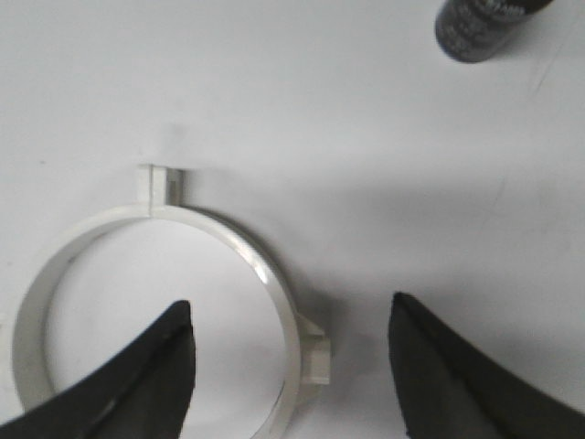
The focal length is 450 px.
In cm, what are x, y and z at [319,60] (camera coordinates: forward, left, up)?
(19.5, -1.3, 6.4)

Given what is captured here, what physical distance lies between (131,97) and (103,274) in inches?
3.09

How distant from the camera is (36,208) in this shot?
0.658 ft

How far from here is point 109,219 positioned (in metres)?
0.19

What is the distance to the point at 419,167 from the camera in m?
0.19

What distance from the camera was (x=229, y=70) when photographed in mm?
197

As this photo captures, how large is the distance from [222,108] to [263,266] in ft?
0.24

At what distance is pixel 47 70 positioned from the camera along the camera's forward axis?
0.20 metres

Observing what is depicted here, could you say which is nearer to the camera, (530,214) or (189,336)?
(189,336)

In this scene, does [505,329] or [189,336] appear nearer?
[189,336]

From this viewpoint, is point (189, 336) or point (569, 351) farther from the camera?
point (569, 351)

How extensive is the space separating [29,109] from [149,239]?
0.259ft

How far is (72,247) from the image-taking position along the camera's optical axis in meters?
0.19

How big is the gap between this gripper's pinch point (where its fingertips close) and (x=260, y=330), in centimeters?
8.2

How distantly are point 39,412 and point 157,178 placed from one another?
121 mm

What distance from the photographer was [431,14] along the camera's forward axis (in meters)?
0.19

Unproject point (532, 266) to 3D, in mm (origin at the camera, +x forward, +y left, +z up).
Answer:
(189, -101, -24)

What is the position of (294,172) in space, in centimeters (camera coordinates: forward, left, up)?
(19.5, -0.2, 1.6)

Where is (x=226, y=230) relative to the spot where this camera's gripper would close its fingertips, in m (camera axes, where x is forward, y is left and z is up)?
(0.062, 0.028, 0.023)

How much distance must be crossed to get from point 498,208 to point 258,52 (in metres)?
0.12

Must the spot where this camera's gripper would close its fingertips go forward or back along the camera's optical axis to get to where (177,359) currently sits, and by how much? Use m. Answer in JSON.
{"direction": "back", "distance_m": 0.021}

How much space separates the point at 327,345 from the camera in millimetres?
179

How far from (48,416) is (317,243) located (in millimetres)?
136

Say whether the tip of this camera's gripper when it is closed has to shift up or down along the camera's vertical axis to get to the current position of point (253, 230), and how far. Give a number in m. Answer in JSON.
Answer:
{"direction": "up", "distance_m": 0.023}

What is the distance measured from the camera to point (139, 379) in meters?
0.08
